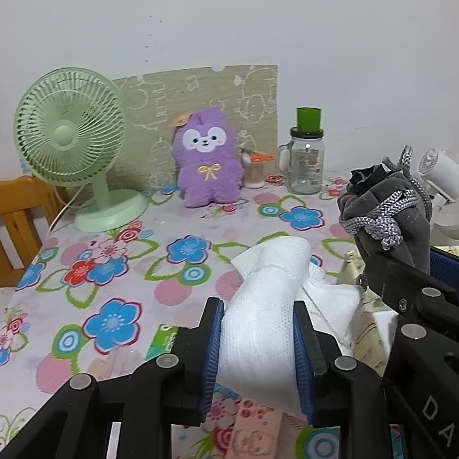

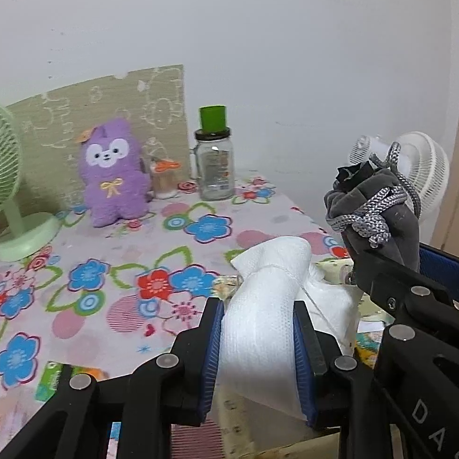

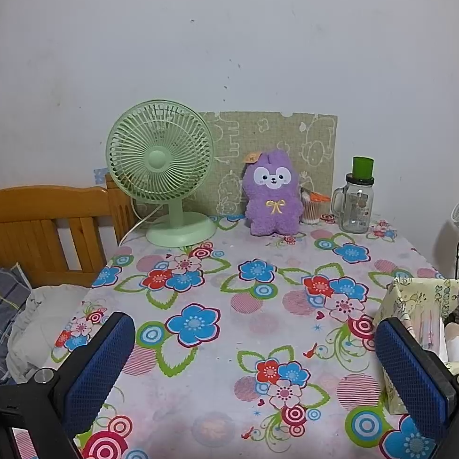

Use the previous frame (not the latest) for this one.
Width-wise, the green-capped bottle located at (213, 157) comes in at eight centimetres.
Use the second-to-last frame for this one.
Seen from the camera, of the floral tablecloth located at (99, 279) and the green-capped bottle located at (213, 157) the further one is the green-capped bottle.
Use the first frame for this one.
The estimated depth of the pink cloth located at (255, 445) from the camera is twenty centimetres.
